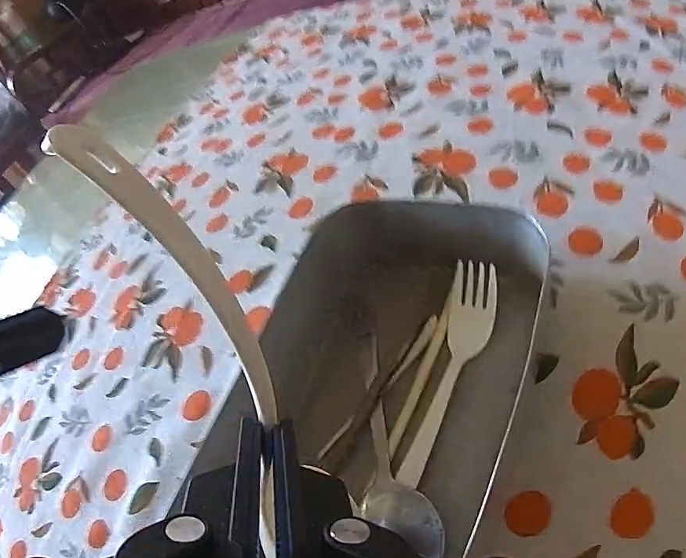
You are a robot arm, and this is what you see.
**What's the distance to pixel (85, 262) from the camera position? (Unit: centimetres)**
The depth is 43.9 cm.

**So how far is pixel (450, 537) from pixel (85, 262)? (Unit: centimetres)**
42.0 cm or so.

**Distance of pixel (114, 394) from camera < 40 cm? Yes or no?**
Yes

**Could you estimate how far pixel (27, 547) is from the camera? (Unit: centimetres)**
Depth: 24.7 cm.

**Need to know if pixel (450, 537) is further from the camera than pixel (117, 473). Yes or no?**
No

